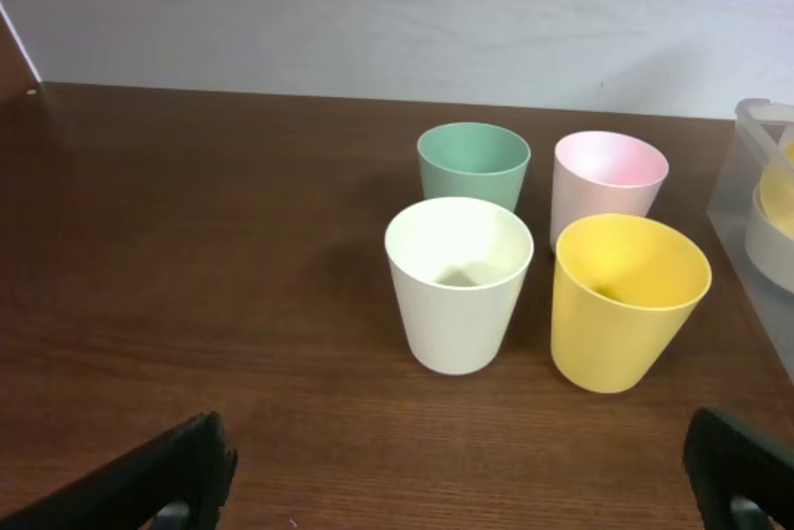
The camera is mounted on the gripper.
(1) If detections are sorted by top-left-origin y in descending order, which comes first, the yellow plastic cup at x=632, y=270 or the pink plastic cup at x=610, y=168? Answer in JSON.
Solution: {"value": "the yellow plastic cup"}
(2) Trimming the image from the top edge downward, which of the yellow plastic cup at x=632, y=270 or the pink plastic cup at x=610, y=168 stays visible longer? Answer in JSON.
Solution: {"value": "the yellow plastic cup"}
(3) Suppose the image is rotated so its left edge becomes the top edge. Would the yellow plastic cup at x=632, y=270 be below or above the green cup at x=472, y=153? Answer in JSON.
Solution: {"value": "below"}
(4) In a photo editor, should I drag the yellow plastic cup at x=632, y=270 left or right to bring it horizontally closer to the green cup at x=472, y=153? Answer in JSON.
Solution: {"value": "left"}
